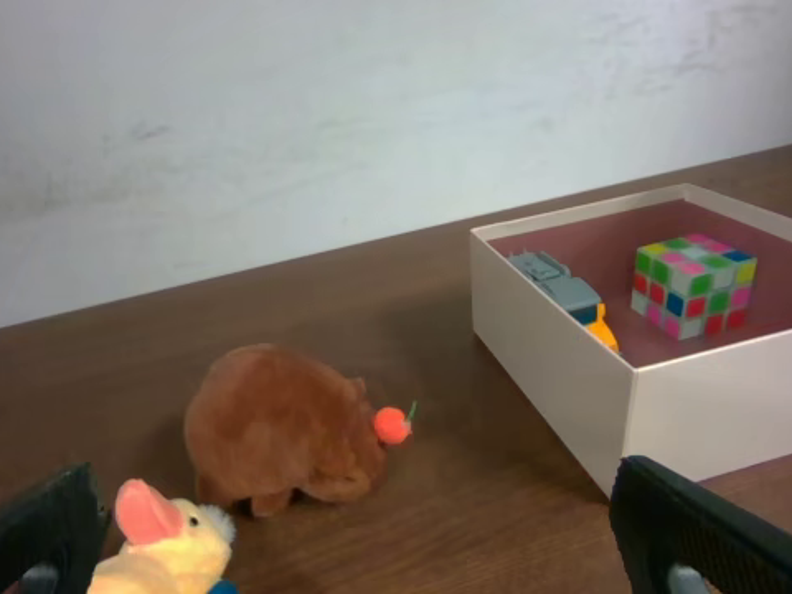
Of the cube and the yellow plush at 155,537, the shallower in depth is the yellow plush.
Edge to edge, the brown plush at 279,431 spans twelve centimetres.
